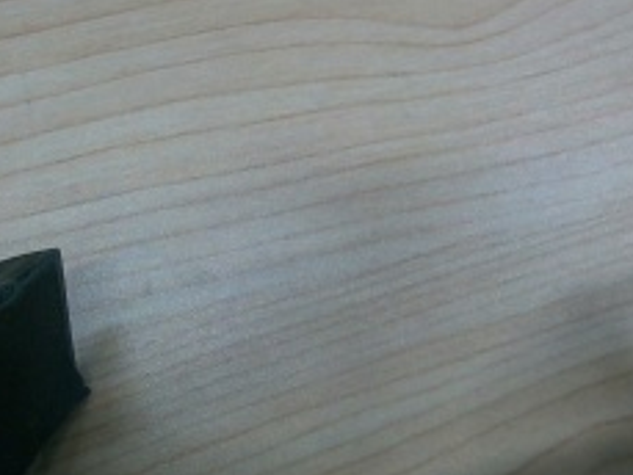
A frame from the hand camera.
**what's the gap in depth from pixel (277, 396) to pixel (64, 125)
Round it.**
1 inch behind.

**what's the gap in depth from pixel (518, 457) to pixel (457, 161)
Round it.**
1 inch behind.

**How far is pixel (78, 316) from where the picture was taken? Round it.**
4 inches from the camera.

**Distance of pixel (64, 125) relative to pixel (518, 457)? Round it.**
4 inches or so.

**If I drew a straight line from pixel (230, 266) to pixel (78, 316), how long would it be? Round it.**
Looks like 1 inch.

**Could you estimate how far pixel (626, 294) is from the camera? Round it.**
It's about 4 inches away.

